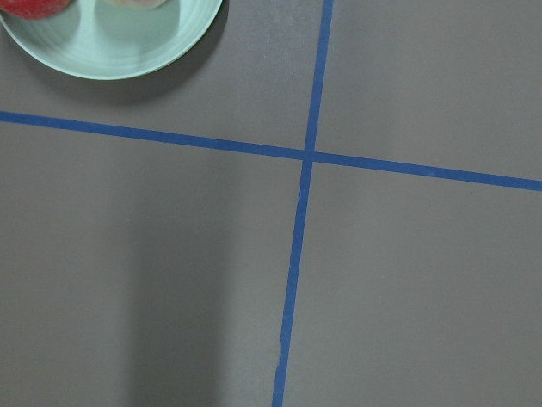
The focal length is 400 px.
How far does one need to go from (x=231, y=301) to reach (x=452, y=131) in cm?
27.8

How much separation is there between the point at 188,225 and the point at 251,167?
0.275 feet

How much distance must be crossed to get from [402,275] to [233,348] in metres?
0.179

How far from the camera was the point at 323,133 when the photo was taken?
39.8cm

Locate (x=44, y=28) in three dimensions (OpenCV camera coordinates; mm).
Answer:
(-219, -169, 384)

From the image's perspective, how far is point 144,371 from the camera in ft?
1.252

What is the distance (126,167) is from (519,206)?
39.3 cm

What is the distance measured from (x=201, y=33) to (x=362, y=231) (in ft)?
0.802

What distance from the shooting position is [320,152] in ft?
1.304

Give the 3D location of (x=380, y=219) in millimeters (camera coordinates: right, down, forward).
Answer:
(109, 16, 395)

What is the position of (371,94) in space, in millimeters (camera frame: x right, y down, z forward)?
(101, -110, 401)

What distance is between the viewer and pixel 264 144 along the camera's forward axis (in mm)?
397

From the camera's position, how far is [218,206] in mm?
393

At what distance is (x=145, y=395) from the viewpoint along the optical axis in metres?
0.380

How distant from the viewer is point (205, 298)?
1.270 ft

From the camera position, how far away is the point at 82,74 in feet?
1.220

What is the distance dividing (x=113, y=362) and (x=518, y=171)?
0.440 metres

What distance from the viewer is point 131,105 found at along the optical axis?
39.6 centimetres
